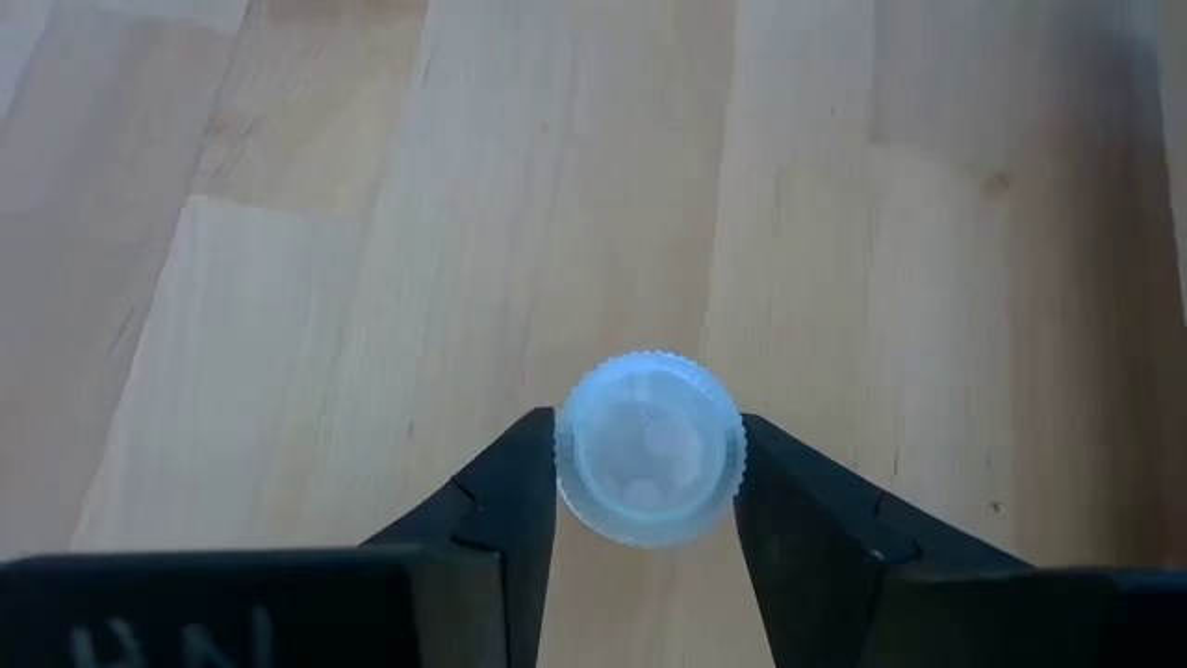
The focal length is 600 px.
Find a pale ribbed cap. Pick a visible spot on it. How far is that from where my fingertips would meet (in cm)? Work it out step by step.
Where the fingertips would meet: pixel (654, 444), depth ≈ 11.0 cm
Pale ribbed cap: pixel (650, 451), depth ≈ 9.8 cm
Ahead = object depth - fingertip depth = 9.8 - 11.0 = -1.2 cm
Right of the fingertips ≈ -0.2 cm
Down from the fingertips ≈ -0.1 cm
Straight-line distance = √(ahead² + right² + down²) = √((-1.2)² + (-0.2)² + (-0.1)²) = 1.2 cm
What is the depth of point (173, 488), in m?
0.140
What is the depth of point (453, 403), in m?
0.153
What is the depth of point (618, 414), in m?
0.099
